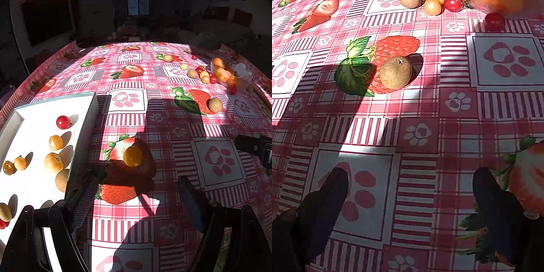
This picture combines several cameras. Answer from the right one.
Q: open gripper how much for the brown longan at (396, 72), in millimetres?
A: 27 millimetres wide.
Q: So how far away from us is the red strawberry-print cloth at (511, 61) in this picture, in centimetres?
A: The red strawberry-print cloth at (511, 61) sits about 17.3 centimetres away.
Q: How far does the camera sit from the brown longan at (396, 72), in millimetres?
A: 163 millimetres or so.
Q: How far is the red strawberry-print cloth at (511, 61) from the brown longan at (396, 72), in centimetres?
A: Straight line: 10.1 centimetres.
